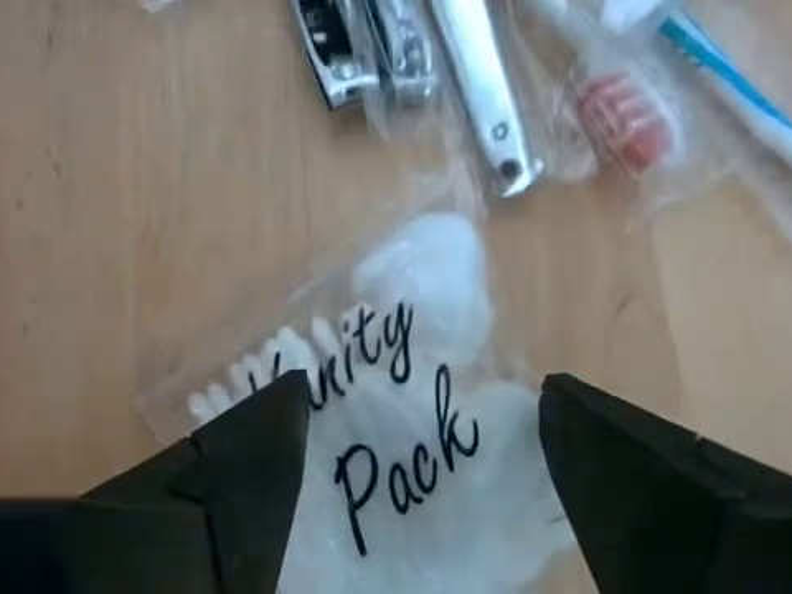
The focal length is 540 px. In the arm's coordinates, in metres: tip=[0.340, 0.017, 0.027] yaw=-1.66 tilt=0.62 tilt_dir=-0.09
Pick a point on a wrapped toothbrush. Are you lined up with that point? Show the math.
Wrapped toothbrush: pixel (748, 116)
Spot straight below the gripper: (410, 401)
Gap right in the image ≈ 0.096 m
Gap up in the image ≈ 0.078 m
Image right, in the arm's axes = (cos(yaw), sin(yaw)) = (cos(-1.66), sin(-1.66)) = (-0.089, -0.996)
Image up, in the arm's axes = (-sin(yaw), cos(yaw)) = (0.996, -0.089)
Move = gap right × image right + gap up × image up = 0.096 × (-0.089, -0.996) + 0.078 × (0.996, -0.089) = (0.069, -0.103) m
Target = tip + move = (0.340, 0.017) + (0.069, -0.103) = (0.409, -0.086) m
Distance to move = √(0.069² + (-0.103)²) = 0.124 m
Lined up (within 0.02 m)? 0.124 ≥ 0.02, so no
